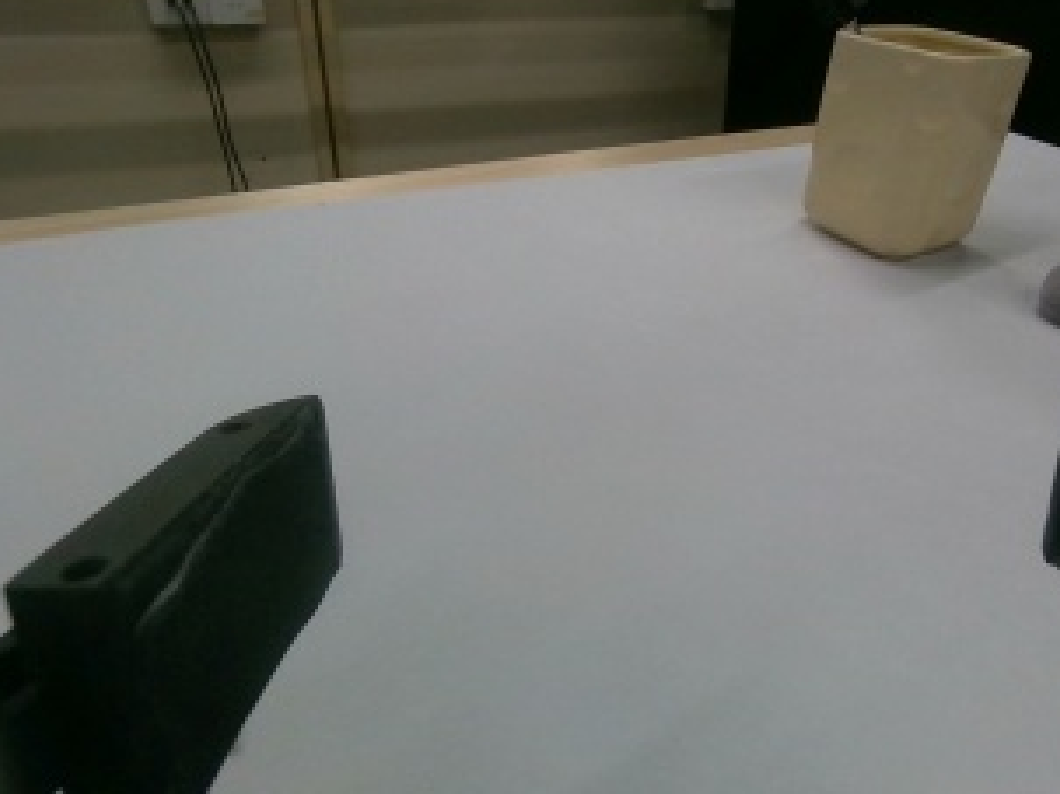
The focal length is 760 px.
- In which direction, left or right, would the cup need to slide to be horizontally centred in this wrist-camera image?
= left
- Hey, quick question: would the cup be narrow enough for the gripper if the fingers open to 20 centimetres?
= Yes.
